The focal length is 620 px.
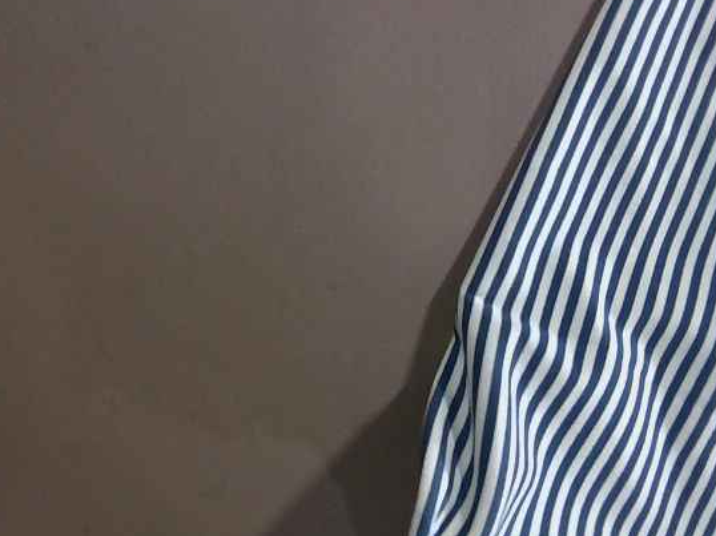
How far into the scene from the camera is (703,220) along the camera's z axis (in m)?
0.204

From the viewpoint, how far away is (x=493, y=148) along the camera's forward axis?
20.3 centimetres

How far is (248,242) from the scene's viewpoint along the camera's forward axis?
0.652ft

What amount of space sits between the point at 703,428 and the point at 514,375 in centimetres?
6.7

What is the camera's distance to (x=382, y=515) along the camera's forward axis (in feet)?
0.648

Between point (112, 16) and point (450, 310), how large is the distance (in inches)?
5.69

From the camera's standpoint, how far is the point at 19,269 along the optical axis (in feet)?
0.641

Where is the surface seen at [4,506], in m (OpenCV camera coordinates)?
(-0.109, 0.073, 0.193)

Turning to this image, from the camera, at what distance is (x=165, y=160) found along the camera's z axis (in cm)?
19.8

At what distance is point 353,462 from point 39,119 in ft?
0.484

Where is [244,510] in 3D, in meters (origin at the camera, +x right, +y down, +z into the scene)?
(-0.036, 0.076, 0.196)

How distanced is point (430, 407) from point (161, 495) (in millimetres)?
88

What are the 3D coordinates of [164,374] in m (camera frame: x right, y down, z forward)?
(-0.061, 0.033, 0.196)

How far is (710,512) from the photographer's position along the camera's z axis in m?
0.199

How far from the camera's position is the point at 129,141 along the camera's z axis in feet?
0.650

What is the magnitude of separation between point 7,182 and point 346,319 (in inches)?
4.54

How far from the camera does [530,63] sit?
20.5 centimetres

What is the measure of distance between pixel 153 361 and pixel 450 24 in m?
0.146
